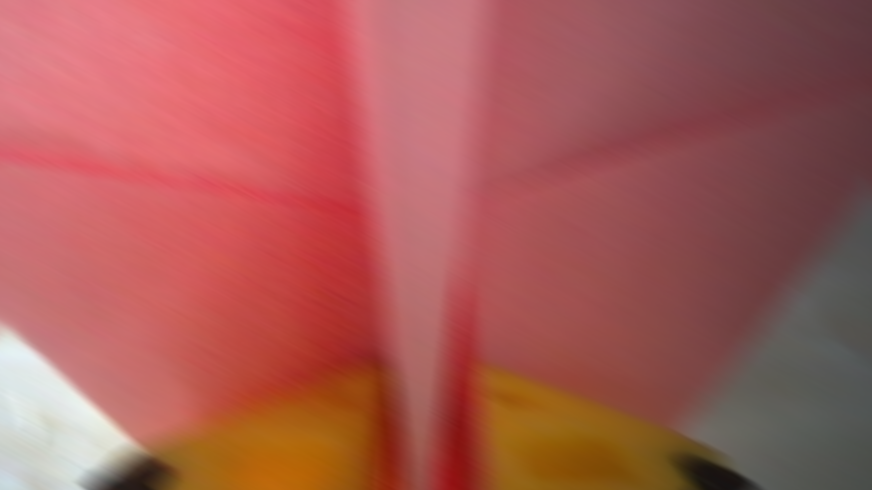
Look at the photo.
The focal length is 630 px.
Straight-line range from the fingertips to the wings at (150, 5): 6.6 cm.
